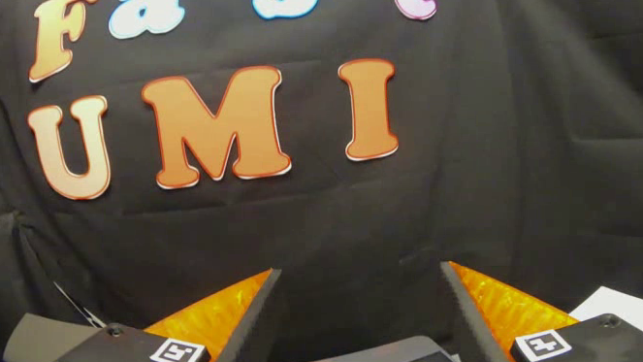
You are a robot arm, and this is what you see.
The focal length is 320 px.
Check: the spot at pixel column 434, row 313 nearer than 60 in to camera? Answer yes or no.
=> Yes
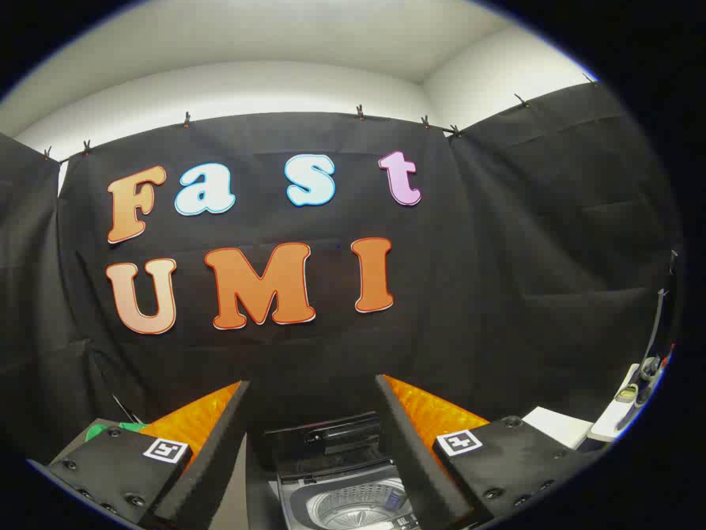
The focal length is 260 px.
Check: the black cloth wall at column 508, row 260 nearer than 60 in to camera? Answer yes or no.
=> Yes
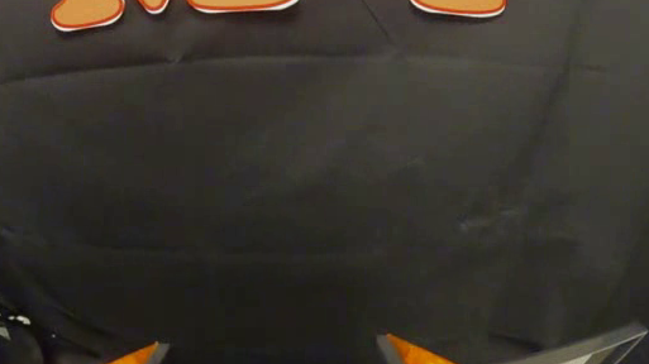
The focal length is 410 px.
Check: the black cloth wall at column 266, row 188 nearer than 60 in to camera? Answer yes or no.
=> Yes
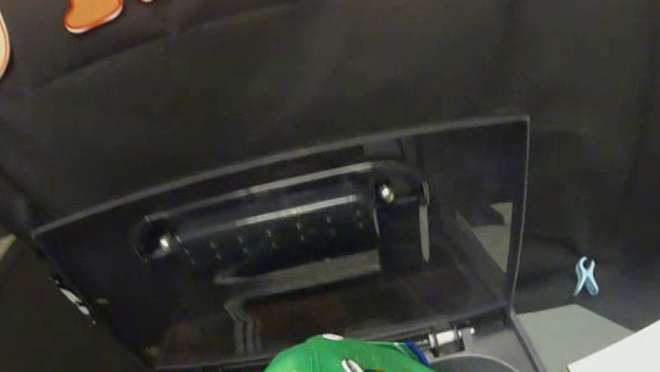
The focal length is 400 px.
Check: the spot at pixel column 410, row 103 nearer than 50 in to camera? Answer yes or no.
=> Yes
